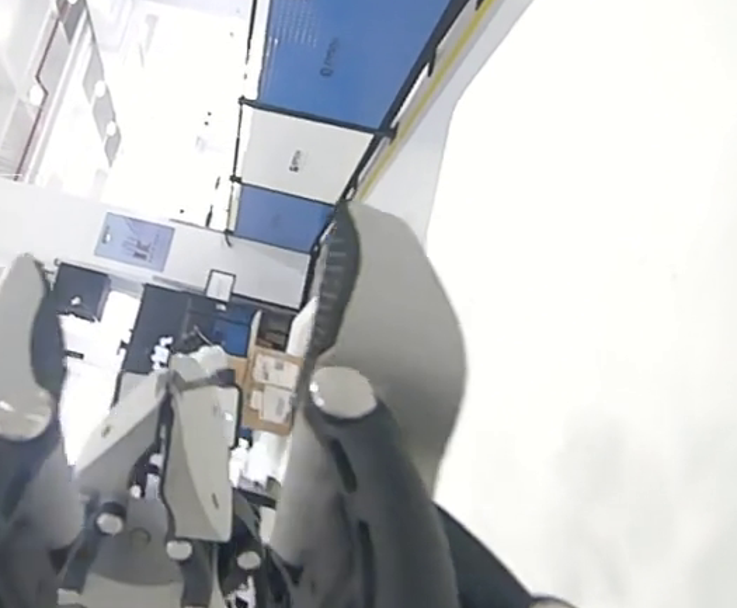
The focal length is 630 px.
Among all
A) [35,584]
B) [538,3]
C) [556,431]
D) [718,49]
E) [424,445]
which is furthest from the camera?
[538,3]

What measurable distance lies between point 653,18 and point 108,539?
36.1cm

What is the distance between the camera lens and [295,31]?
8.763 feet

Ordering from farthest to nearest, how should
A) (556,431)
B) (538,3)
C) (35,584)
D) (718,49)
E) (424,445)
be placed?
1. (538,3)
2. (556,431)
3. (718,49)
4. (424,445)
5. (35,584)

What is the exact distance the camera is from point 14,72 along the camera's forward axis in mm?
4260

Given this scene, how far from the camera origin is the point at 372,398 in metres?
0.093

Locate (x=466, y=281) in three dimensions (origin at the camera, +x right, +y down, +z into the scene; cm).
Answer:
(7.1, -2.0, 53.2)

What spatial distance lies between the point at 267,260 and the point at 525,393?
3932mm

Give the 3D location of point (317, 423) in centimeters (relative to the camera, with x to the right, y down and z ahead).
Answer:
(-0.8, 1.7, 9.0)

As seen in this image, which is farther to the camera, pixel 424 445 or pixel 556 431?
pixel 556 431

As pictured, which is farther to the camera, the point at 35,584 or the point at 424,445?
the point at 424,445

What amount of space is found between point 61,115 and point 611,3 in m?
5.437

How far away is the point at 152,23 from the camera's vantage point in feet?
16.140

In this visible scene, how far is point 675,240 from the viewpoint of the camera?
305 mm

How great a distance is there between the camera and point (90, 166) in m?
4.974

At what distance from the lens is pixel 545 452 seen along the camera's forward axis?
0.371m

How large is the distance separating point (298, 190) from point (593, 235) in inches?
141.66

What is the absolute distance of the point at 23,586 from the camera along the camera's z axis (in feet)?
0.242

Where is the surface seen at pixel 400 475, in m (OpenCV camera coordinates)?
(0.003, 0.021, 0.084)

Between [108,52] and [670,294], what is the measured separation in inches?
216.56

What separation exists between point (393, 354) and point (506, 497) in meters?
0.321

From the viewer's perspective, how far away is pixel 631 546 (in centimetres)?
29.5
